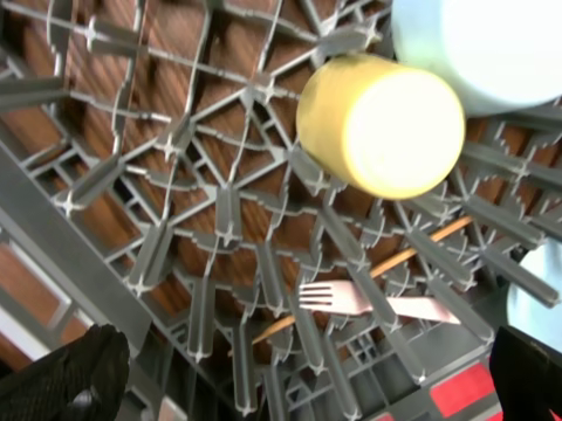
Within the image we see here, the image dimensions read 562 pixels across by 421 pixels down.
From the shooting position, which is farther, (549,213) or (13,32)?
(549,213)

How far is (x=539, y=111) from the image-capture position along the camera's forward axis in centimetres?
23.4

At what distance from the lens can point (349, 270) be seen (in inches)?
11.39

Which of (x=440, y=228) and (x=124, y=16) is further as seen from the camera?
(x=440, y=228)

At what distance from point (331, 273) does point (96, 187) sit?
0.182 m

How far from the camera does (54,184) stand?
254 mm

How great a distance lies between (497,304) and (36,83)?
1.191 feet

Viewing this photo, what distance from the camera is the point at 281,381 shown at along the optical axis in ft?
1.037

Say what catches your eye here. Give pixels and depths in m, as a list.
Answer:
- chopsticks [404, 254]: 0.293 m
- white fork [340, 297]: 0.284 m

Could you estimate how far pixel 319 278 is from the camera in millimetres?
309

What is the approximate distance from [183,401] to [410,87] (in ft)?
0.836

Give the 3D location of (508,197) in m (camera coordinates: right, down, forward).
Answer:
(0.186, -0.011, 0.296)

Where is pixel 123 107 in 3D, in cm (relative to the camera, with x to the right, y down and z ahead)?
(-9.4, -6.2, 23.5)

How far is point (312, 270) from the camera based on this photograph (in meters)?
0.287

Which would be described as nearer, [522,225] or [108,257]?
[522,225]

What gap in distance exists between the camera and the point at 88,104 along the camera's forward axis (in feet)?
0.801

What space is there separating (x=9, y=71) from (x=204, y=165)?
0.117m

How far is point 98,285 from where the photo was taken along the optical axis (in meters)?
0.250
